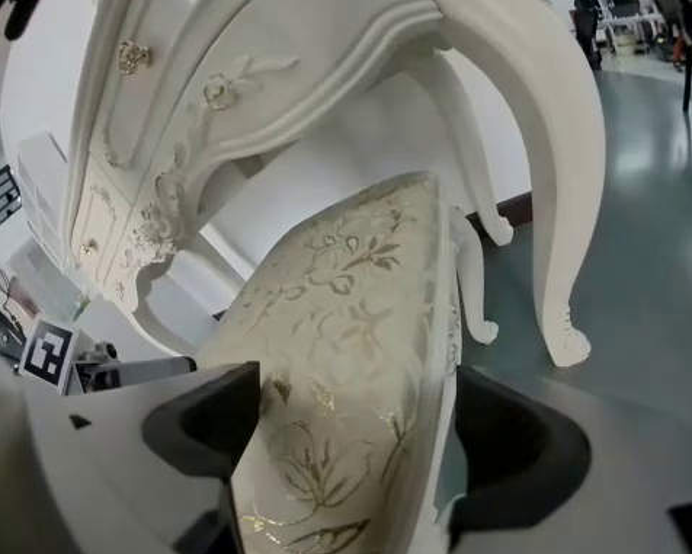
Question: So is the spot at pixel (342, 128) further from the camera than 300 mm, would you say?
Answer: yes

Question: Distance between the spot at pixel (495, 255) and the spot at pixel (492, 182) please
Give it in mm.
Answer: approximately 207 mm

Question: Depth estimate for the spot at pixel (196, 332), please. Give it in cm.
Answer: approximately 128.3 cm

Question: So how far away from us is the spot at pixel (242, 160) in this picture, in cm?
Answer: approximately 43.0 cm

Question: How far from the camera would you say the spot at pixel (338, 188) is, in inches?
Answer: approximately 24.3 in

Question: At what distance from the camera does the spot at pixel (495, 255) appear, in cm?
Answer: approximately 55.3 cm

